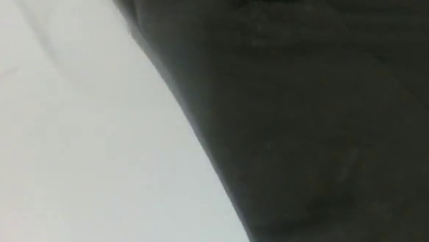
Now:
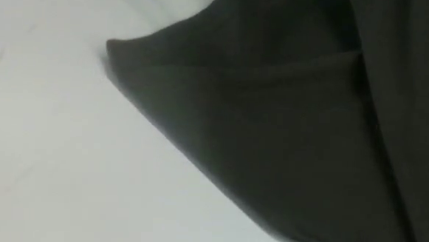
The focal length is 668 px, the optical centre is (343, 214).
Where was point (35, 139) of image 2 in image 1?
[19, 40]
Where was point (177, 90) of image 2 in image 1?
[176, 16]
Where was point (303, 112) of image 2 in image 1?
[302, 61]
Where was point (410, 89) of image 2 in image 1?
[412, 58]
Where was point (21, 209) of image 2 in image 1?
out of view
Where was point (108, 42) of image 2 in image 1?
out of view
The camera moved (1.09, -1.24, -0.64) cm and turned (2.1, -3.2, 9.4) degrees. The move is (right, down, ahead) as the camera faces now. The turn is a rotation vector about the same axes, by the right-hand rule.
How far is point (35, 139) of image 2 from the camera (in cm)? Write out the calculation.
Same point in image 1: (19, 40)
Lens distortion: small
With the camera's turn undone = (19, 40) rotated by (-2.1, 3.2, -9.4) degrees = (45, 120)
Shift in y = 120 - 139 = -19 px
Pixels from centre = 120 - 214 = -94 px
Depth = (focal length · move down - pixels from centre · move ahead) / shift = (668 · (-1.24) - (-94) · (-0.64)) / (-19) = (-828.32 - 60.16) / (-19) = -888.48 / (-19) = 46.8 cm
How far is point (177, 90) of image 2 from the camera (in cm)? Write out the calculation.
Same point in image 1: (176, 16)
Lens distortion: small
With the camera's turn undone = (176, 16) rotated by (-2.1, 3.2, -9.4) degrees = (189, 71)
Shift in y = 71 - 90 = -19 px
Pixels from centre = 71 - 214 = -143 px
Depth = (focal length · move down - pixels from centre · move ahead) / shift = (668 · (-1.24) - (-143) · (-0.64)) / (-19) = (-828.32 - 91.52) / (-19) = -919.84 / (-19) = 48.4 cm
